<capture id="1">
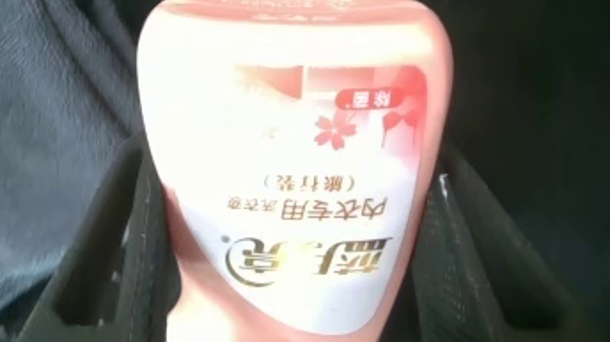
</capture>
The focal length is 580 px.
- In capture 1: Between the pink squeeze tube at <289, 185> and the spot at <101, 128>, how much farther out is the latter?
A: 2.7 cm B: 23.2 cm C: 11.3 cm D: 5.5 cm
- D: 5.5 cm
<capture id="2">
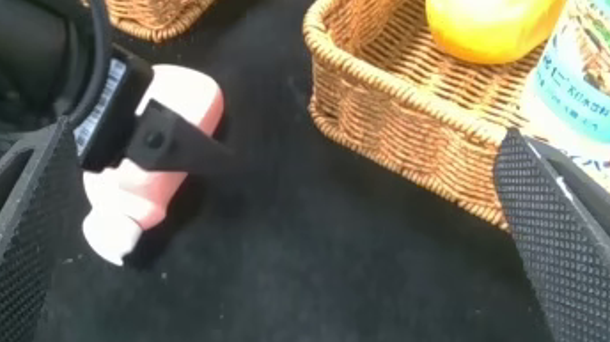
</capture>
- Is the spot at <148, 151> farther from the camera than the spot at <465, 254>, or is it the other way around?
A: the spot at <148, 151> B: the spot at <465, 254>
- B: the spot at <465, 254>
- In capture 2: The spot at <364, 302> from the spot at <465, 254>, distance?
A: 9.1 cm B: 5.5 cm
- B: 5.5 cm
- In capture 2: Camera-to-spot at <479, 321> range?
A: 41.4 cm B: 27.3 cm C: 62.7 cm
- B: 27.3 cm
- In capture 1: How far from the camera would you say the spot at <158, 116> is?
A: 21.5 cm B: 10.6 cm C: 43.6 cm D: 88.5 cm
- B: 10.6 cm
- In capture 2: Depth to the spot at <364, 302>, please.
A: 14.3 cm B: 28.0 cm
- B: 28.0 cm
